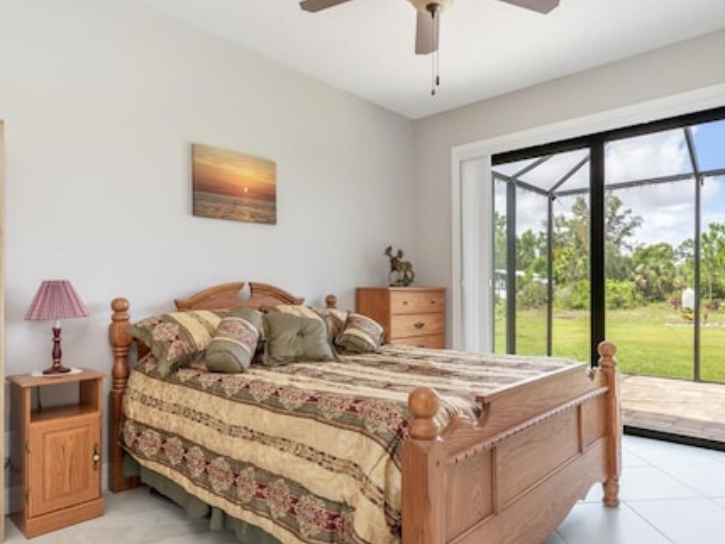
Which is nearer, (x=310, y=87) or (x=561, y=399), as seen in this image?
(x=561, y=399)

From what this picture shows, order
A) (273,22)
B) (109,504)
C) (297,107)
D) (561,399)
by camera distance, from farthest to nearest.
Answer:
1. (297,107)
2. (273,22)
3. (109,504)
4. (561,399)

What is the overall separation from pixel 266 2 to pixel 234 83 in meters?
0.68

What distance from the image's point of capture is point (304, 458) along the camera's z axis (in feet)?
5.67

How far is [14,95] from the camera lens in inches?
106

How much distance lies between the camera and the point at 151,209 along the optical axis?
314 centimetres

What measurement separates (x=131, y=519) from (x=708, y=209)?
410cm

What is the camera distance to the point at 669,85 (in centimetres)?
322

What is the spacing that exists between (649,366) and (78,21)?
448 centimetres

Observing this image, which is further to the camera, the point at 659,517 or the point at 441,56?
the point at 441,56

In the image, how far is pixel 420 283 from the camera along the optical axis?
15.7ft

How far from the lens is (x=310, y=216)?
13.0 feet

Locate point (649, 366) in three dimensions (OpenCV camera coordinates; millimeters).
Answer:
(2344, 771, 3797)

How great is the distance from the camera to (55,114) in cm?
281

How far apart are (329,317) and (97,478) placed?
1517 mm

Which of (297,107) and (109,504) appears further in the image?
(297,107)

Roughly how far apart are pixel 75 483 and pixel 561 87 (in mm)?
4013

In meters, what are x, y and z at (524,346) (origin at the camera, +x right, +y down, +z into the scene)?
(1.45, 0.67, 4.28)

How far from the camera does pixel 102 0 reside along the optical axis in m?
2.99

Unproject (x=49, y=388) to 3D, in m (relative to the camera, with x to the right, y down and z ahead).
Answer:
(-1.60, 0.61, 2.76)

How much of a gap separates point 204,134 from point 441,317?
94.0 inches

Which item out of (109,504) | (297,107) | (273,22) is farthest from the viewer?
(297,107)

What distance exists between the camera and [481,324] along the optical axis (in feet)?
14.5
